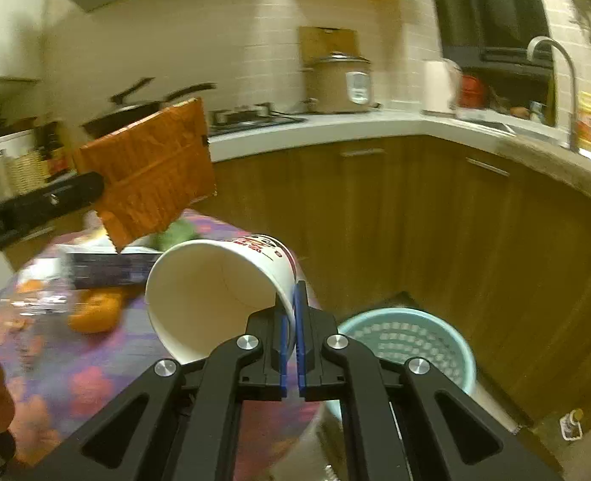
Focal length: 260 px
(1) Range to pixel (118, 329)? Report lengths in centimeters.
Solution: 23.2 centimeters, roughly.
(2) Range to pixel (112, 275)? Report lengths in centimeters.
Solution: 23.2 centimeters, roughly.
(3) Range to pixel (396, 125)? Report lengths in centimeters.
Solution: 69.8 centimeters, roughly.
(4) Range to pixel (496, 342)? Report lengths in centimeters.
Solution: 61.8 centimeters, roughly.
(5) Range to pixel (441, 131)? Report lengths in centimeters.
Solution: 65.9 centimeters, roughly.
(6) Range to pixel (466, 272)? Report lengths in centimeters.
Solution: 72.8 centimeters, roughly.
